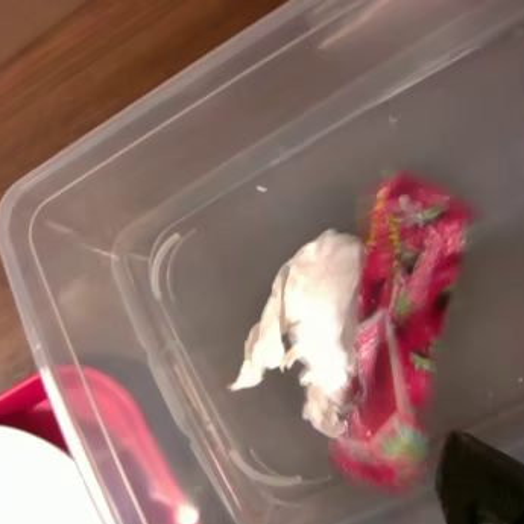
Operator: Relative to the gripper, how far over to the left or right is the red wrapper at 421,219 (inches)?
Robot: right by 4.0 inches
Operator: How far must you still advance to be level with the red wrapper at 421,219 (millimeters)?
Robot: approximately 148 millimeters
